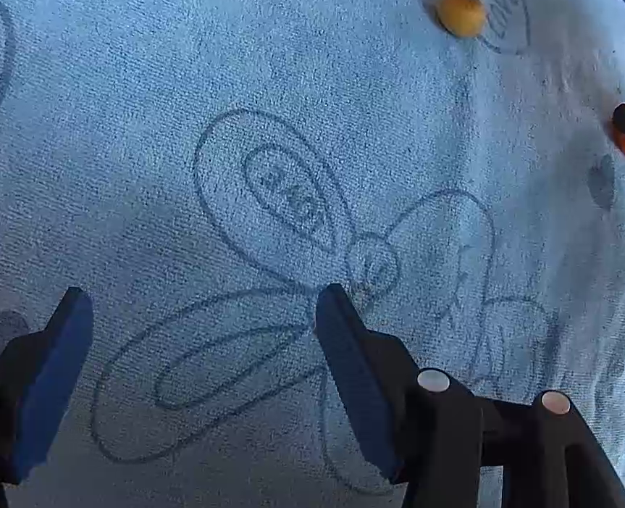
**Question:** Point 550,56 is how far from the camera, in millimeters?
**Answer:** Roughly 240mm

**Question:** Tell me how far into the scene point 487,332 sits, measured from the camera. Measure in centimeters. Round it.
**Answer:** Roughly 20cm

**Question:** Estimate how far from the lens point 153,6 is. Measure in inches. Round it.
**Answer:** Roughly 6in

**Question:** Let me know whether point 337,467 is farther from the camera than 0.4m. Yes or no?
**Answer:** No

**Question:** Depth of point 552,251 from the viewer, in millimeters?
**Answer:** Roughly 222mm

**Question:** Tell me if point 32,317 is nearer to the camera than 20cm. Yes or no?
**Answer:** Yes

